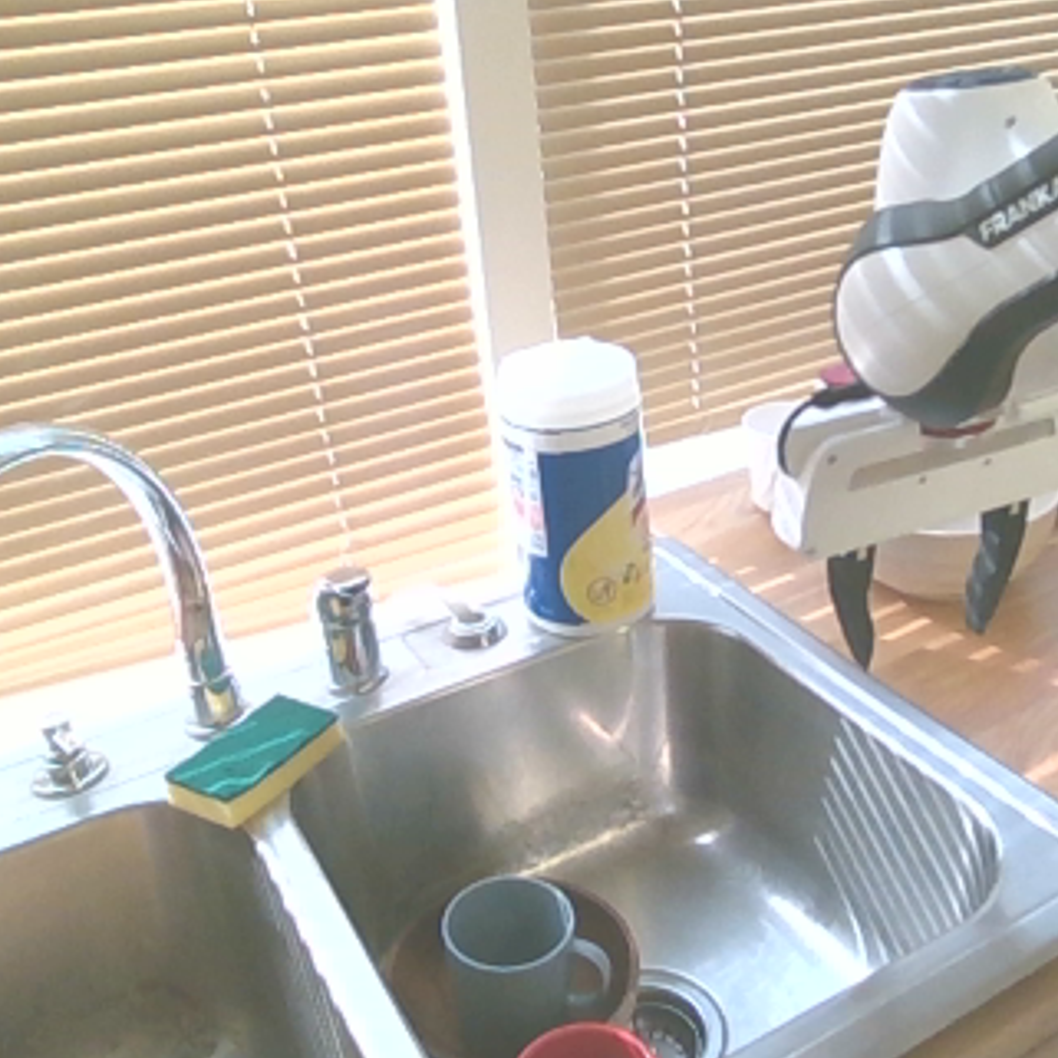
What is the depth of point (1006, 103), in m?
0.62
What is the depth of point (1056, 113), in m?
0.63
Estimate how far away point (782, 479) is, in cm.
72.5
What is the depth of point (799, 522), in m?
0.72
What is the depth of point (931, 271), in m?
0.54
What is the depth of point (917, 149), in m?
0.64
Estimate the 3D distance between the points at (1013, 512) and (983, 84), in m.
0.27
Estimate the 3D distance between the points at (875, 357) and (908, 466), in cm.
17.7
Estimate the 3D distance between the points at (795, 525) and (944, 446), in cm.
9.8
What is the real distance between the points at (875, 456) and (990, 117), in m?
0.19
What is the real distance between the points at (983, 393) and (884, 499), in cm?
18.7
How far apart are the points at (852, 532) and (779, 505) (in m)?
0.04
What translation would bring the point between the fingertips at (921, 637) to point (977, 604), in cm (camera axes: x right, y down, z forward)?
3.7, -2.0, 0.6
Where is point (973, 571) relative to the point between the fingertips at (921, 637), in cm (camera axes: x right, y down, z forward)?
3.4, -4.1, 0.2
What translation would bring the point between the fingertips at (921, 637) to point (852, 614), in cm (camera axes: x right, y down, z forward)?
-4.9, -2.0, -3.6
